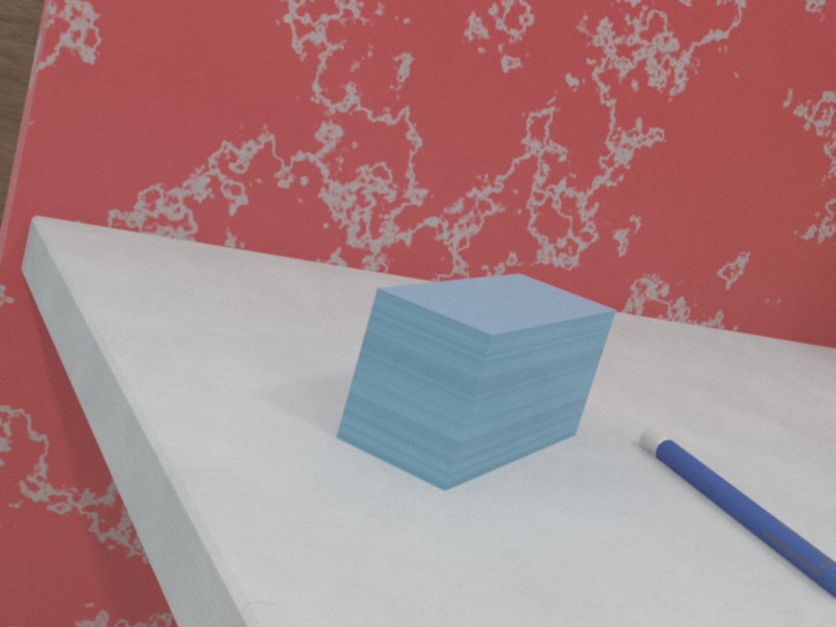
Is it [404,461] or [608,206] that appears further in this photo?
[608,206]

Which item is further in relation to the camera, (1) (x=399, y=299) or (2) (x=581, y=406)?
(2) (x=581, y=406)

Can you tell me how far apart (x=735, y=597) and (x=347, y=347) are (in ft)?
0.67

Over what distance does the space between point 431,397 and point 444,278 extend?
0.31 meters

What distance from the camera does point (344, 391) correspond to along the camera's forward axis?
1.440 ft

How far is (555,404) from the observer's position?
0.43 meters

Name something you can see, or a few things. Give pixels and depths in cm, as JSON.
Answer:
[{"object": "block", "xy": [472, 375], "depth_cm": 36.2}]

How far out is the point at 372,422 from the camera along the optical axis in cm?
38.2

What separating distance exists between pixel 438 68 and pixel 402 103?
0.091 feet

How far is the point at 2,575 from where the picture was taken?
0.62 metres

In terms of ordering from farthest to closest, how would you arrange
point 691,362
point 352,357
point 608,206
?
point 608,206 → point 691,362 → point 352,357

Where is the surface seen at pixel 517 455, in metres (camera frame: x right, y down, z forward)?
(0.035, 0.051, 0.415)

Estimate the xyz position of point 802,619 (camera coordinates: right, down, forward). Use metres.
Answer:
(0.115, 0.092, 0.350)

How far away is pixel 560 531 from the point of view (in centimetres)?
36.4

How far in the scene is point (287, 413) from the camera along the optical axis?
0.40 metres

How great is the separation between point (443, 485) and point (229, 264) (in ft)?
0.81

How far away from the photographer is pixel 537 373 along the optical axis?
40.4 centimetres

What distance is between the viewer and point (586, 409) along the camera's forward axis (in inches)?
19.93
